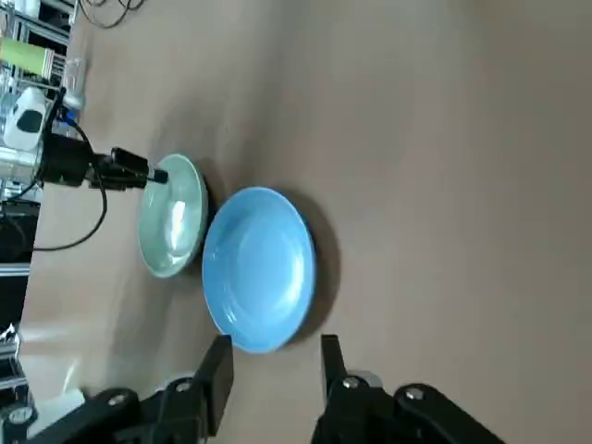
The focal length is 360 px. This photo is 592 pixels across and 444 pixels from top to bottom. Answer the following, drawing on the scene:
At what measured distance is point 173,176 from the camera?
0.60m

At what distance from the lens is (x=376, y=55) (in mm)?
373

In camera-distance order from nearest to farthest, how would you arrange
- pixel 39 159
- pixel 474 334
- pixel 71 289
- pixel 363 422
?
pixel 363 422, pixel 474 334, pixel 39 159, pixel 71 289

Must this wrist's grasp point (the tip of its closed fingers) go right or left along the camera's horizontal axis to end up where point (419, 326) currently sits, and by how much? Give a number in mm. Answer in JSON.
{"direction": "right", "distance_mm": 119}

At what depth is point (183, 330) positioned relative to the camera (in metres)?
0.56

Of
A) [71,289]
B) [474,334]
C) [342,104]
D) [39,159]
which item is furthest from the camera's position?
[71,289]

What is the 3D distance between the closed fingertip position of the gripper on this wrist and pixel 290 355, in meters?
0.28

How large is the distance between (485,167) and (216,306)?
359mm

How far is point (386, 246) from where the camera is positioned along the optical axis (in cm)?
34.9

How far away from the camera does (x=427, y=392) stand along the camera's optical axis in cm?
10.0

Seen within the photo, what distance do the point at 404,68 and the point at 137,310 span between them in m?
0.60

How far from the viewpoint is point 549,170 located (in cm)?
26.7

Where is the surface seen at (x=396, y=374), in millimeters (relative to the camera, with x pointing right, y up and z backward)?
(92, -141, -332)

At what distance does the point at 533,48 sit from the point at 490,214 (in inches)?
5.27

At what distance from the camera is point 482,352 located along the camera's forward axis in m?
0.29

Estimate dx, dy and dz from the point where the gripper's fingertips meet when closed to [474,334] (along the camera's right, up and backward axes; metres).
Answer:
(0.154, -0.036, -0.137)

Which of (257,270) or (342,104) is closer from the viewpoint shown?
(342,104)

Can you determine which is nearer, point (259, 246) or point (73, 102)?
point (259, 246)

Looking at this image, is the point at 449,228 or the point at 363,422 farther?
the point at 449,228

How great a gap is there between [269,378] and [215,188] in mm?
276

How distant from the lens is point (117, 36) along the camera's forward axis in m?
0.82

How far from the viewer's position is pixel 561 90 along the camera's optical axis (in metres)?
0.27

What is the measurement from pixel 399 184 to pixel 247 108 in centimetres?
26.1

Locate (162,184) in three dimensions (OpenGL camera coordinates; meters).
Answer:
(-0.231, 0.067, -0.612)

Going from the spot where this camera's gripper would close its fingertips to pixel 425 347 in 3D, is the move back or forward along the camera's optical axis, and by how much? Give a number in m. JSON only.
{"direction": "forward", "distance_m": 0.161}

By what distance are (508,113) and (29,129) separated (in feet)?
1.75

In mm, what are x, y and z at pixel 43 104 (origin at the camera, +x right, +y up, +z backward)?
(-328, 153, -459)
